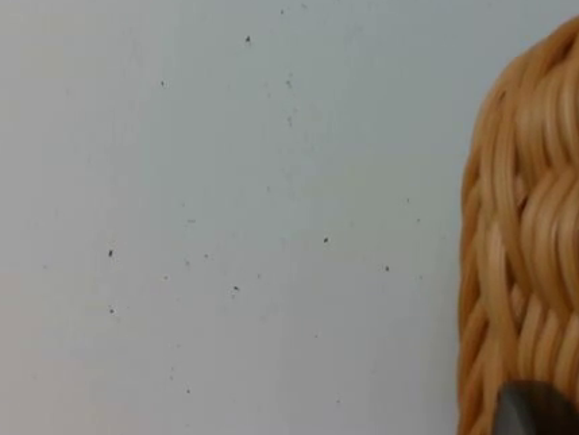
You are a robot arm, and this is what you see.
> Could you figure out which of the surface at 89,401 and the surface at 478,6 is farther away?
A. the surface at 89,401 B. the surface at 478,6
B
> How much distance separates the camera from the surface at 277,303?
A. 9 in B. 2 in C. 4 in
A
> is the surface at 354,70 further away than 20 in from cam
A. No B. Yes
A
> camera to the surface at 174,274 distance pls
A. 4 in B. 2 in C. 8 in
C
> Say which is more distant from the camera: the surface at 12,173 or the surface at 258,361.
A. the surface at 258,361 B. the surface at 12,173
A
> Now find how far the surface at 89,401 is from the surface at 12,173. No need to be exact.
2 in
> I need the actual distance from the surface at 354,70 to the surface at 174,274, not the on-screen one.
A. 5 in B. 16 in C. 9 in D. 3 in
D
